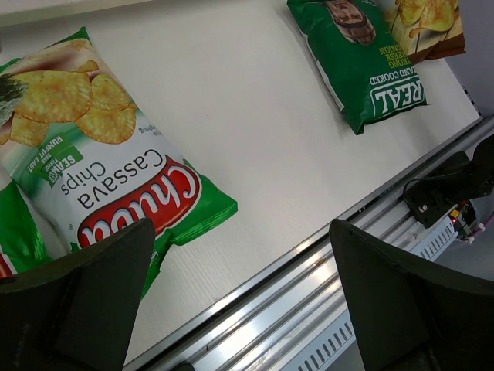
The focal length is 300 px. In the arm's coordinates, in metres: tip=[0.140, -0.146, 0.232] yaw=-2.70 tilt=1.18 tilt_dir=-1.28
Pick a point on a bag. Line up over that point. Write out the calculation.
Bag: at (371, 79)
Going straight down, the gripper lands at: (177, 254)
Offset right in the image ≈ 0.263 m
Offset up in the image ≈ 0.267 m
Image right, in the arm's axes = (cos(yaw), sin(yaw)) = (cos(-2.70), sin(-2.70)) = (-0.904, -0.427)
Image up, in the arm's axes = (-sin(yaw), cos(yaw)) = (0.427, -0.904)
Move = offset right × image right + offset up × image up = 0.263 × (-0.904, -0.427) + 0.267 × (0.427, -0.904) = (-0.124, -0.354) m
New position = tip + move = (0.140, -0.146) + (-0.124, -0.354) = (0.016, -0.500) m
Length of the move = √((-0.124)² + (-0.354)²) = 0.375 m
Already lined up (within 0.02 m)? 0.375 ≥ 0.02, so no
